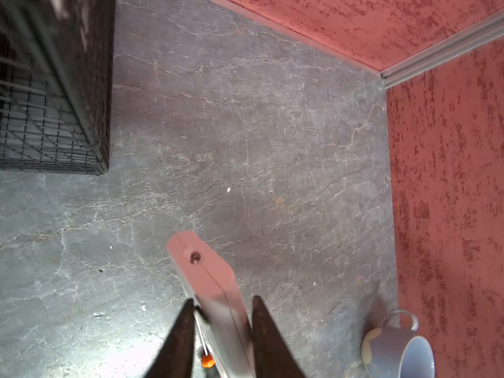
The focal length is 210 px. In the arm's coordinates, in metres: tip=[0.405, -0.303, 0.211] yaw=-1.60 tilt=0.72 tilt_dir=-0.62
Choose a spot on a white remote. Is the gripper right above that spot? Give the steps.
White remote: pixel (211, 284)
Spot straight below the gripper: (221, 310)
Error right in the image ≈ -0.010 m
Error up in the image ≈ 0.015 m
Image right, in the arm's axes = (cos(yaw), sin(yaw)) = (cos(-1.60), sin(-1.60)) = (-0.029, -1.000)
Image up, in the arm's axes = (-sin(yaw), cos(yaw)) = (1.000, -0.029)
Move = error right × image right + error up × image up = -0.010 × (-0.029, -1.000) + 0.015 × (1.000, -0.029) = (0.015, 0.010) m
Target = tip + move = (0.405, -0.303) + (0.015, 0.010) = (0.420, -0.293) m
Distance to move = √(0.015² + 0.010²) = 0.018 m
Lined up (within 0.02 m)? 0.018 < 0.02, so yes
